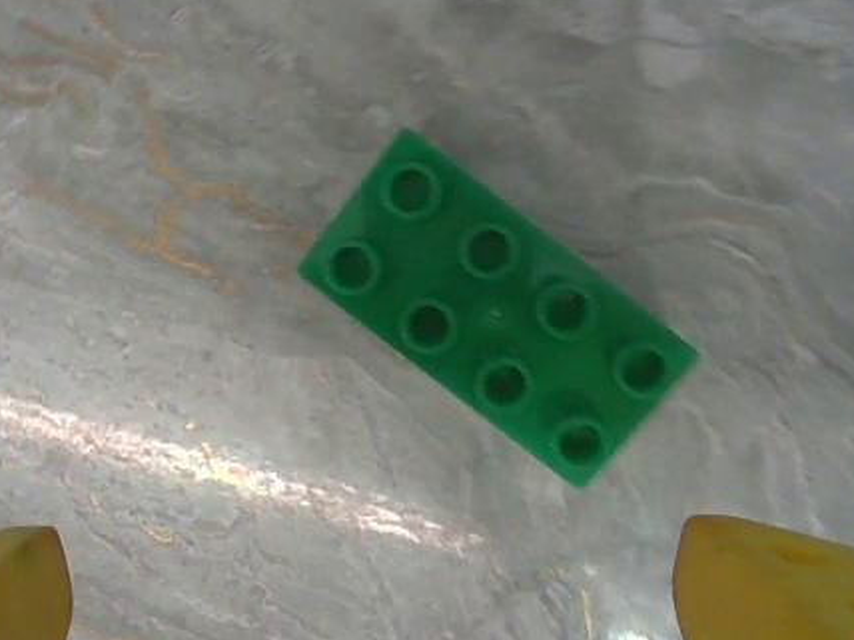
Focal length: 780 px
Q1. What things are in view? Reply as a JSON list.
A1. ["green toy brick", "left yellow gripper finger", "right yellow gripper finger", "grey marbled surface"]

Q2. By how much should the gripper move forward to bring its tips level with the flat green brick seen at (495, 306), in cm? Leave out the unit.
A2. 4.7

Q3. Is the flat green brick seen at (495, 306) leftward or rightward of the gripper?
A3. right

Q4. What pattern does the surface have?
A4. Grey marbled veining

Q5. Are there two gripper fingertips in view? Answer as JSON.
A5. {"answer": true}

